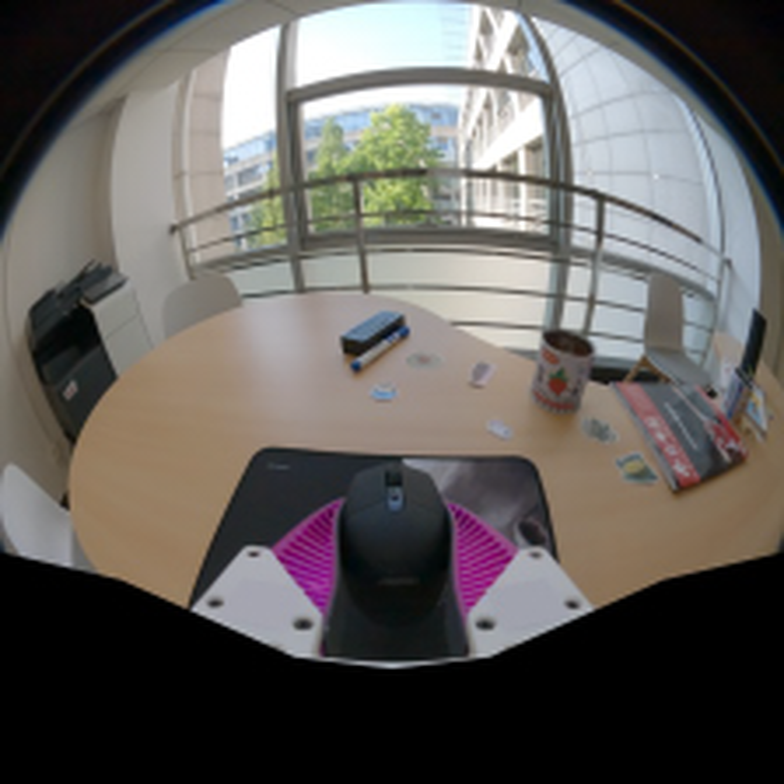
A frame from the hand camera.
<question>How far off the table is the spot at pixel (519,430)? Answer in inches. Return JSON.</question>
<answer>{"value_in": 0.0}</answer>
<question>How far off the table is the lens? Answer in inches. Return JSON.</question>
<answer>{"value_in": 9.2}</answer>
